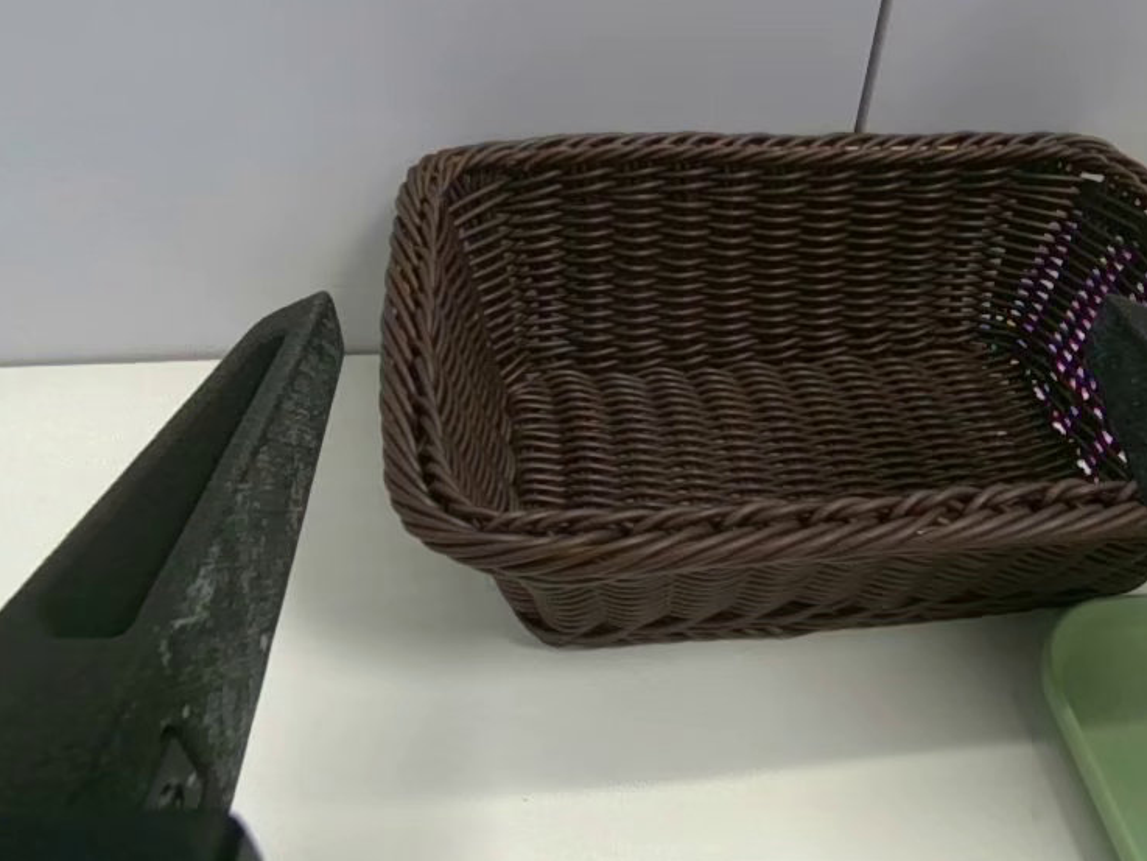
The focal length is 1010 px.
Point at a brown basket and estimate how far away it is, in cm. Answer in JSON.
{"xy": [747, 432], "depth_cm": 41.5}
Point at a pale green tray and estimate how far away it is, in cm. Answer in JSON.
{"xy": [1127, 673], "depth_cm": 34.0}
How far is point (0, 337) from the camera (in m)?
0.438
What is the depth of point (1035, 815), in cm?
30.7
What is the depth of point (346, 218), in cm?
41.8
